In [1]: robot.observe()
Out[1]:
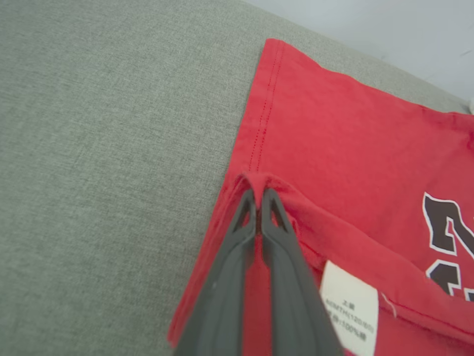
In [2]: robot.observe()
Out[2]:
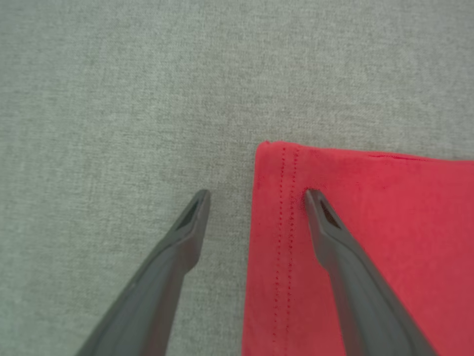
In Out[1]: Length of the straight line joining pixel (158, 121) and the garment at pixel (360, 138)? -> 14.3cm
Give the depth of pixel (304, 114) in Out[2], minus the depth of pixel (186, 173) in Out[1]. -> -3.4cm
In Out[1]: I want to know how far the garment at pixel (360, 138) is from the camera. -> 17.5cm
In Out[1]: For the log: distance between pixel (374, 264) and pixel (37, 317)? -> 15.1cm
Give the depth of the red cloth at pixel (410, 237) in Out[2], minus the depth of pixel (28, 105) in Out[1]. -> -4.8cm
